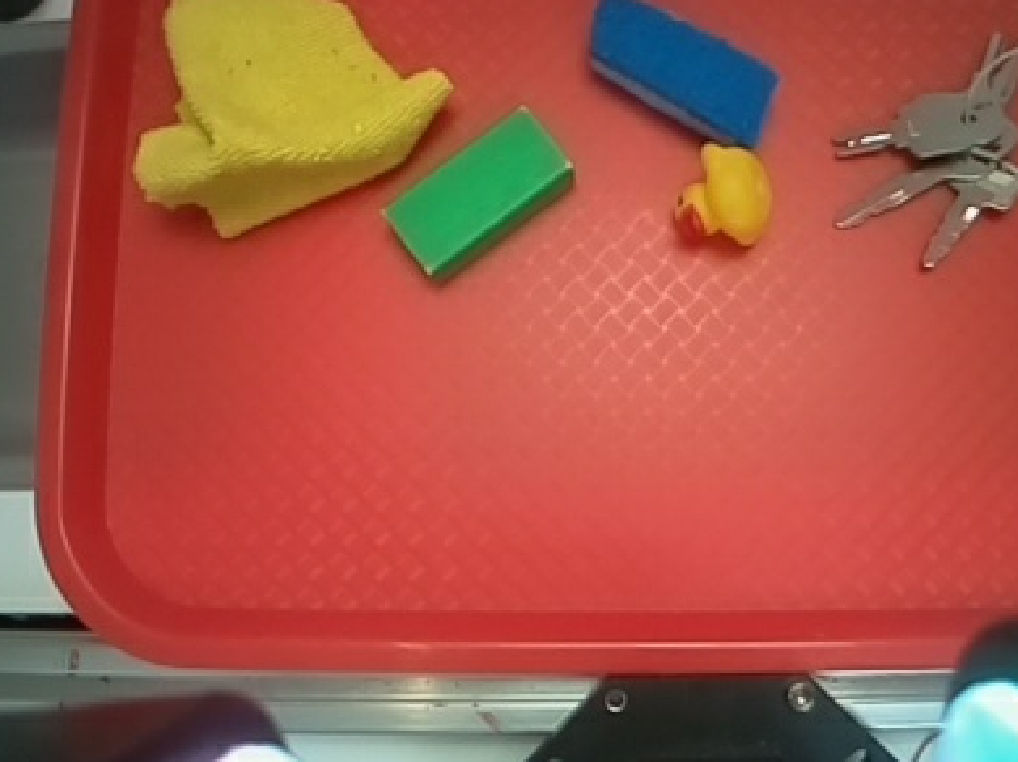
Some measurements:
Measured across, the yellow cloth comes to 7.8cm.
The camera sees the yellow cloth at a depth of 26.9cm.
